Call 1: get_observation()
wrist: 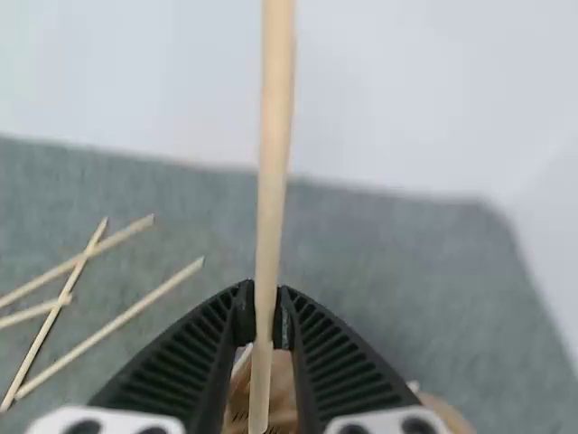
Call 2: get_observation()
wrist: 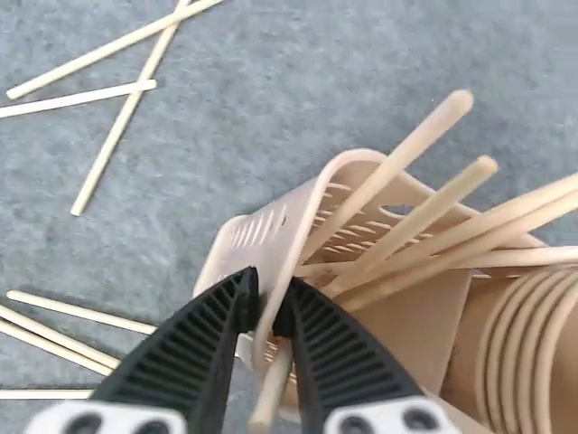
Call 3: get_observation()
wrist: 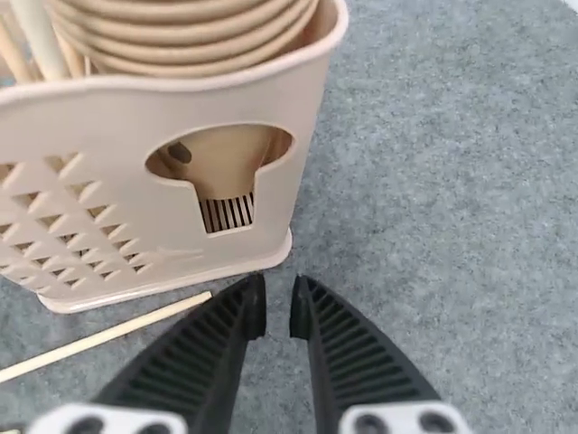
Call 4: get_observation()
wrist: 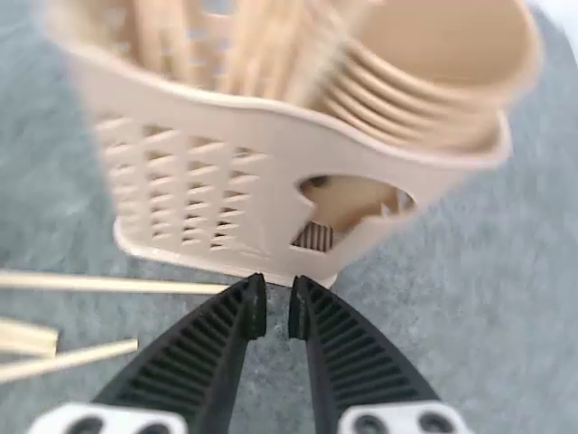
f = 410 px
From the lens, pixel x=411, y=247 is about 30.2 cm away.
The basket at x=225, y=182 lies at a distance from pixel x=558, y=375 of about 28.4 cm.
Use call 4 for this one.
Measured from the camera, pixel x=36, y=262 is 22.8 cm away.
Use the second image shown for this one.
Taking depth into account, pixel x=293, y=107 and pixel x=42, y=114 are 16.4 cm apart.
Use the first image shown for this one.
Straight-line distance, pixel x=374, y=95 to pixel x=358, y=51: 5.9 cm.
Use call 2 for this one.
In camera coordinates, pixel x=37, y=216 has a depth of 26.3 cm.
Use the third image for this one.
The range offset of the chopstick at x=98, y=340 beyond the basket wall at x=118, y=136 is 10.1 cm.
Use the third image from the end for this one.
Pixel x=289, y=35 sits 28.8 cm from the camera.
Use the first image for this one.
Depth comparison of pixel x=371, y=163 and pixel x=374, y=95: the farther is pixel x=371, y=163.
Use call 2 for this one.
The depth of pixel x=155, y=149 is 27.4 cm.
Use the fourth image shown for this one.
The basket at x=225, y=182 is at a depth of 16.1 cm.
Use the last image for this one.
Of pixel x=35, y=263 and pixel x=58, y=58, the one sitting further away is pixel x=58, y=58.
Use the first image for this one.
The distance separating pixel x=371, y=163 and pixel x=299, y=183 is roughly 9.9 cm.
